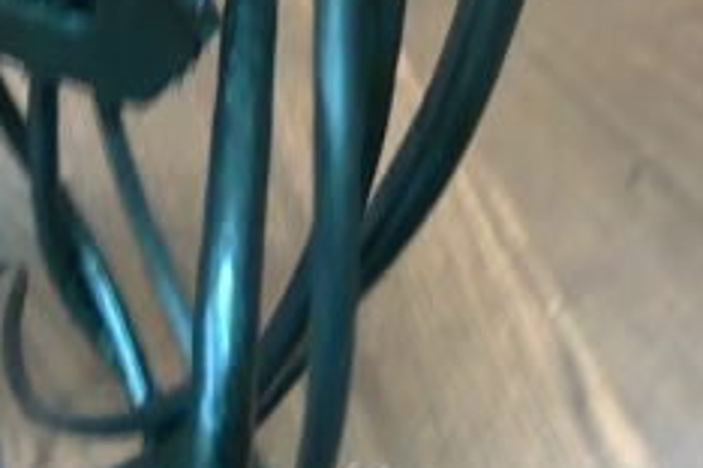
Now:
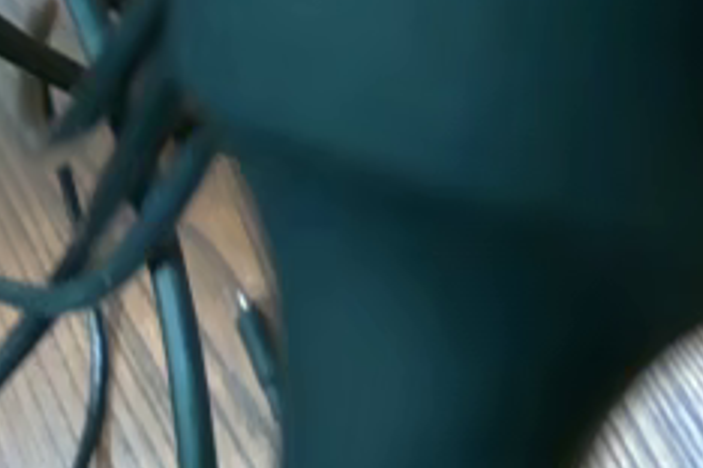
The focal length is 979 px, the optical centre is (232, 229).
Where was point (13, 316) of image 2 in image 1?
out of view
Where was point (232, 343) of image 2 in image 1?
out of view
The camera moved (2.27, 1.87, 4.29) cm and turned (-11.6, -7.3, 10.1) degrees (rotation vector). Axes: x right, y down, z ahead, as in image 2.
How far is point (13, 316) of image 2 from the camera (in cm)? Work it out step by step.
Match in image 1: out of view, so can't triangulate
Depth ≈ 34.6 cm
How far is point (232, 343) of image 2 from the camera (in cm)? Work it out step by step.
Match in image 1: out of view, so can't triangulate
Depth ≈ 30.7 cm
